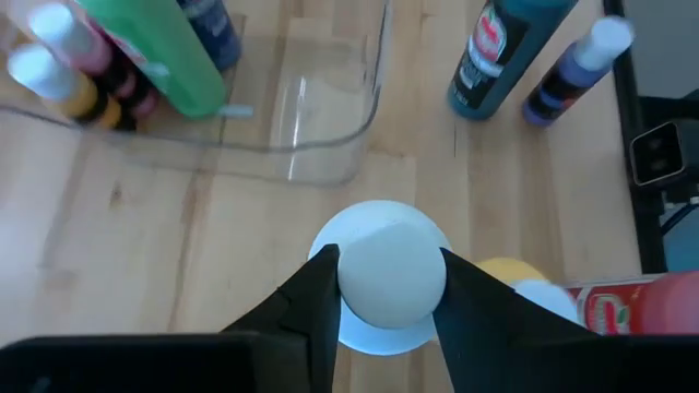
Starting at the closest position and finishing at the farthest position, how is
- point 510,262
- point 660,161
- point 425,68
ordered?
1. point 510,262
2. point 660,161
3. point 425,68

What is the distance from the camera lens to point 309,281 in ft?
0.262

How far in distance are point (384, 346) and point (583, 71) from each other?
9.89 inches

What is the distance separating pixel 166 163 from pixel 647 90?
1.503ft

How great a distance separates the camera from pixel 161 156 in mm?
315

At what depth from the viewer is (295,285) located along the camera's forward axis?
0.078 m

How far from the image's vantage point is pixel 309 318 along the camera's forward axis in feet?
0.210

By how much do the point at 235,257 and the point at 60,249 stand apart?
5.82 inches

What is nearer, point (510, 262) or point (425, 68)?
point (510, 262)

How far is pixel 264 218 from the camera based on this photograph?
0.982ft

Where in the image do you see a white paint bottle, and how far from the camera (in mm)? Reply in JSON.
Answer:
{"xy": [381, 326], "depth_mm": 84}

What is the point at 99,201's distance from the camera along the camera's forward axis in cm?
30.4

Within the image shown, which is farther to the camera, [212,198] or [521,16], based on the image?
[212,198]

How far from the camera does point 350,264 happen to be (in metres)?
0.088

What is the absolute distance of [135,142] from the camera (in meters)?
0.319

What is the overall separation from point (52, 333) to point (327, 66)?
322 mm

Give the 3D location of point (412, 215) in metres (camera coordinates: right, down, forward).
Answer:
(0.018, 0.005, 0.107)

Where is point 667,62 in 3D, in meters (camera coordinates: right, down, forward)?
(0.327, -0.142, 0.363)
